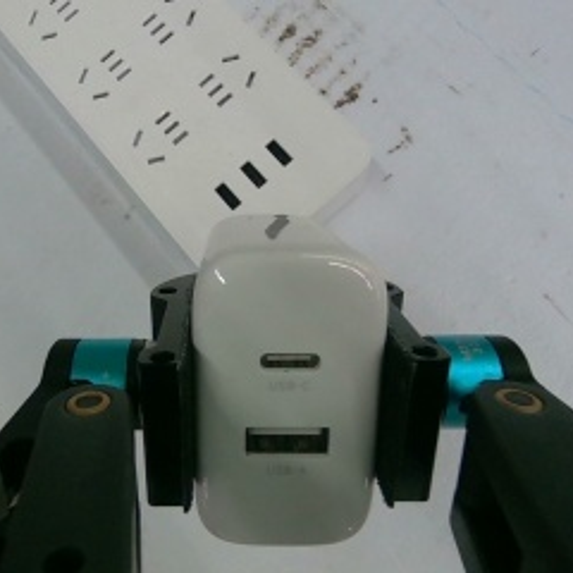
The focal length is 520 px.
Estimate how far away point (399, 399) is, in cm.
8.1
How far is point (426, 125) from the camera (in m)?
0.237
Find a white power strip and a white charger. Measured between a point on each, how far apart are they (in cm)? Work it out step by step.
White power strip: at (218, 134), depth ≈ 22.1 cm
White charger: at (290, 292), depth ≈ 8.2 cm
Difference across the image ≈ 6.6 cm
Depth difference = 22.1 - 8.2 = 13.9 cm
Total distance = √(difference across the image² + depth difference²) = √(6.6² + 13.9²) = 15.4 cm
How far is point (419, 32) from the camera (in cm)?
24.4
